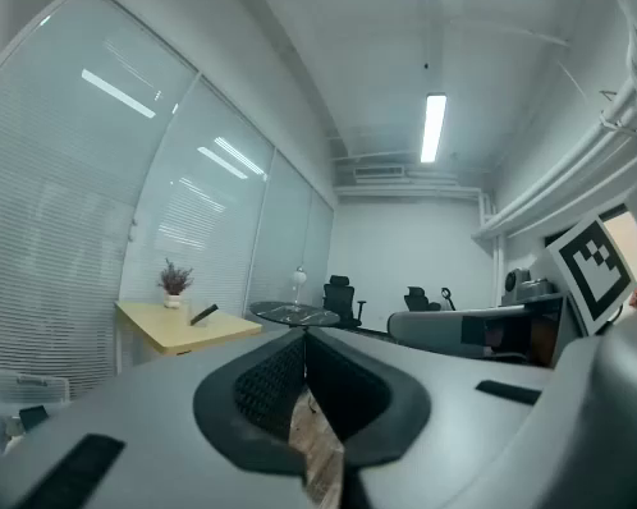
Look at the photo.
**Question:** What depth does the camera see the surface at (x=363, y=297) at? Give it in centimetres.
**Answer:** Its depth is about 346.4 cm.

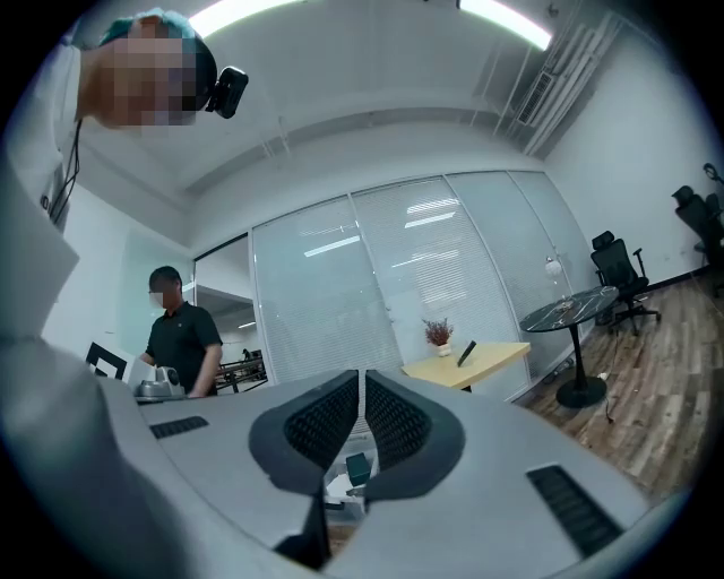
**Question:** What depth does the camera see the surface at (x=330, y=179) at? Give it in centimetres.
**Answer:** Its depth is about 166.0 cm.

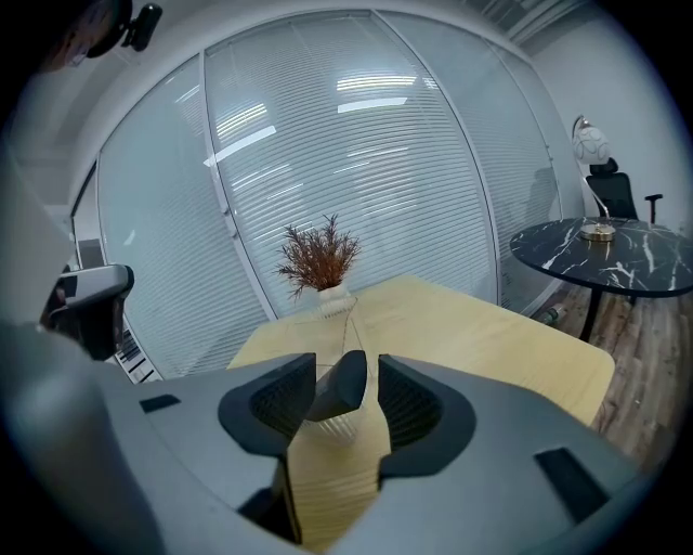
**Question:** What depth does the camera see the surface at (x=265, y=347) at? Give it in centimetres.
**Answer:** Its depth is about 41.0 cm.

